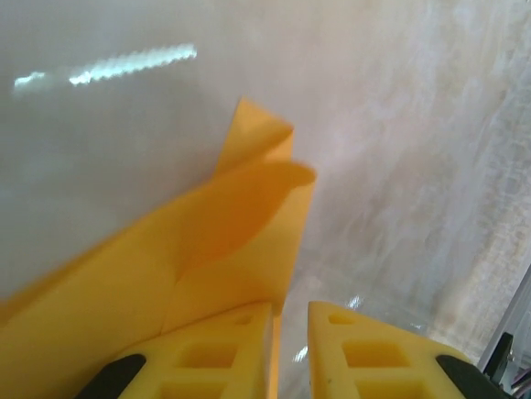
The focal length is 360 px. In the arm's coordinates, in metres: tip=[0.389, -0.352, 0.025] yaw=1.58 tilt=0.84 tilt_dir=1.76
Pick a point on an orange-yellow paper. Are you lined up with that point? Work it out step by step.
Orange-yellow paper: at (220, 238)
Spot straight below the gripper: (288, 316)
Error right in the picture ≈ -0.018 m
Error up in the picture ≈ 0.028 m
Picture right, in the arm's axes = (cos(yaw), sin(yaw)) = (cos(1.58), sin(1.58)) = (-0.009, 1.000)
Picture up, in the arm's axes = (-sin(yaw), cos(yaw)) = (-1.000, -0.009)
Move = error right × picture right + error up × picture up = -0.018 × (-0.009, 1.000) + 0.028 × (-1.000, -0.009) = (-0.028, -0.018) m
Goal = tip + move = (0.389, -0.352) + (-0.028, -0.018) = (0.361, -0.370) m
Length of the move = √((-0.028)² + (-0.018)²) = 0.033 m
Lined up (within 0.02 m)? 0.033 ≥ 0.02, so no
